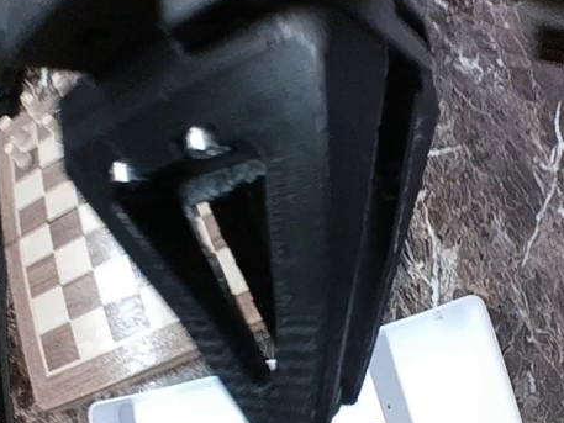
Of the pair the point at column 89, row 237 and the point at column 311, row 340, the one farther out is the point at column 89, row 237.
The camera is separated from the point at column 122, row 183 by seventy-nine millimetres.
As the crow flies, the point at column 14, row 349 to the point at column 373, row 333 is three hundred thirty-seven millimetres.
